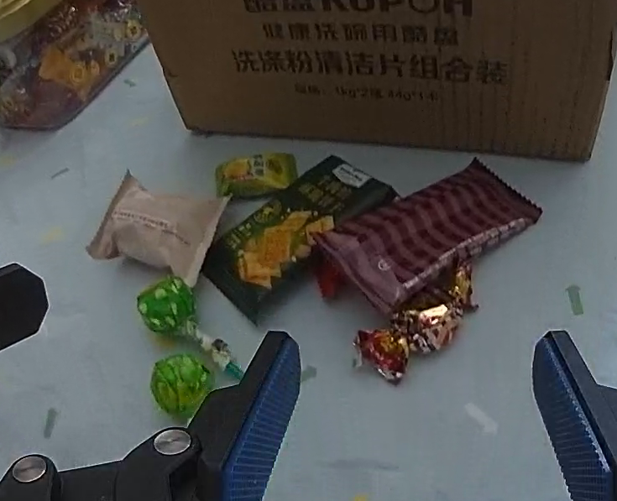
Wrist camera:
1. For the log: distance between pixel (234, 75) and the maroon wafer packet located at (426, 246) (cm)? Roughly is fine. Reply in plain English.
14 cm
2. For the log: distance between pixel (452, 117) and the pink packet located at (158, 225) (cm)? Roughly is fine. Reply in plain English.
15 cm
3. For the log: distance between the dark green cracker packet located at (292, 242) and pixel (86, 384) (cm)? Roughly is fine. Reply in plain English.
12 cm
